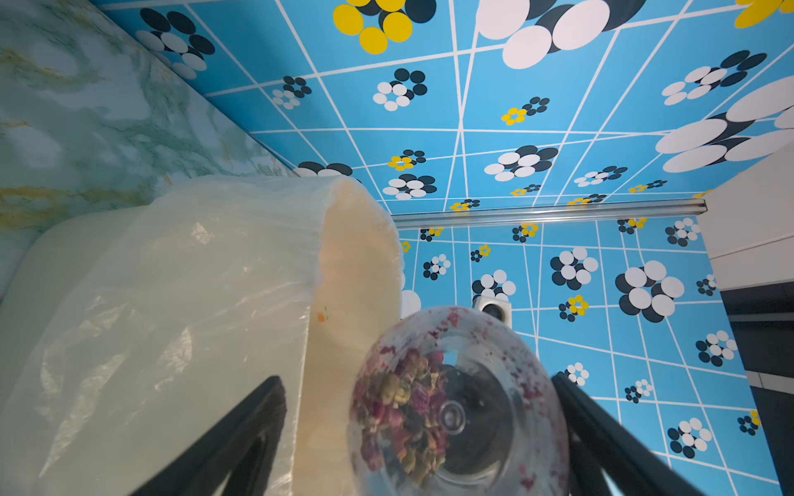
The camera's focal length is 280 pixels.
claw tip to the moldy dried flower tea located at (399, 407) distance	1.3 cm
